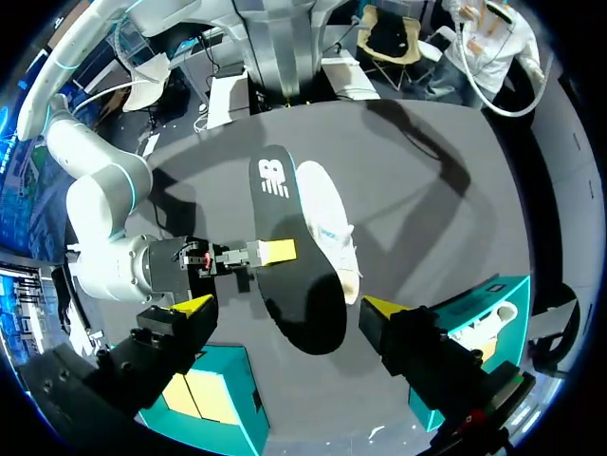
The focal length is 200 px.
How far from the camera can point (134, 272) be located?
18.7 centimetres

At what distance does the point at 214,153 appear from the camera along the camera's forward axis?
0.505 meters

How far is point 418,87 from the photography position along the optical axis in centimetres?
133.2

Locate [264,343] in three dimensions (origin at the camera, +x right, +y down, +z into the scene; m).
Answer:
(-0.075, 0.266, 0.403)

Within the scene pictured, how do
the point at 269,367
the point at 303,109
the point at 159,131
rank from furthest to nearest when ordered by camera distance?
1. the point at 159,131
2. the point at 303,109
3. the point at 269,367

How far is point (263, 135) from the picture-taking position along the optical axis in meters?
0.501

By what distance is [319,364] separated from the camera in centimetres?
38.3

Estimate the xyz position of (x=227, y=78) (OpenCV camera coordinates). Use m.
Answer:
(-0.390, -0.834, 0.849)

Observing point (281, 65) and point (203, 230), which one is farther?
point (281, 65)

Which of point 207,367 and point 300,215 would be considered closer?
point 300,215

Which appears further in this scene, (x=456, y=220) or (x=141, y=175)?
(x=456, y=220)

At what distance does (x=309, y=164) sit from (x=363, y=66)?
1805 millimetres

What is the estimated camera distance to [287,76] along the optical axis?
2.134 feet

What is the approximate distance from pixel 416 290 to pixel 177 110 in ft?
7.568

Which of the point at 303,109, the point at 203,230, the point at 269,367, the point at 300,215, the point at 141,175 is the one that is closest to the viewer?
the point at 300,215

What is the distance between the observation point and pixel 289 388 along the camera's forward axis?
0.374 m

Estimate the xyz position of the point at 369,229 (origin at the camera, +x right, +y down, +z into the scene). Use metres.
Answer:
(0.164, 0.005, 0.434)

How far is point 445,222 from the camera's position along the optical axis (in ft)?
1.373

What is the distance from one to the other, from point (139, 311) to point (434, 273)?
83.6 centimetres

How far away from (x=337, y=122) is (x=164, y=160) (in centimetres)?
54.4

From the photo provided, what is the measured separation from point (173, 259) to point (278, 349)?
333 millimetres

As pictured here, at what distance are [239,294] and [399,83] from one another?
2070 millimetres

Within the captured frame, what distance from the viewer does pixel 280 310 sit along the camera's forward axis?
0.695 ft
